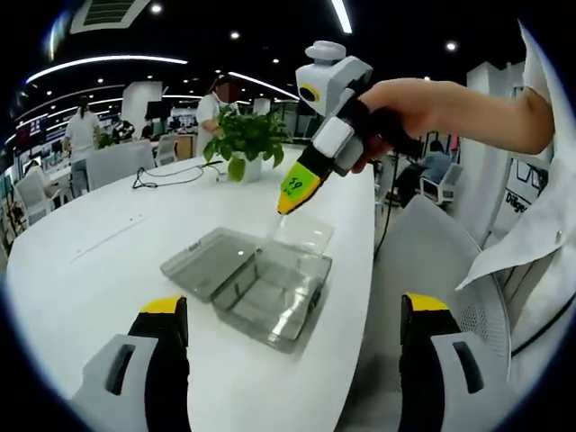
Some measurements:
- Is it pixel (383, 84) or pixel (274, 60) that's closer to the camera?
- pixel (383, 84)
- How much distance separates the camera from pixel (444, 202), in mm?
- 1818 millimeters
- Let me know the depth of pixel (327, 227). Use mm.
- 479 millimeters
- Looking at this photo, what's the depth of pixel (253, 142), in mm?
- 650 millimeters
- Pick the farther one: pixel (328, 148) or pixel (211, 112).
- pixel (211, 112)
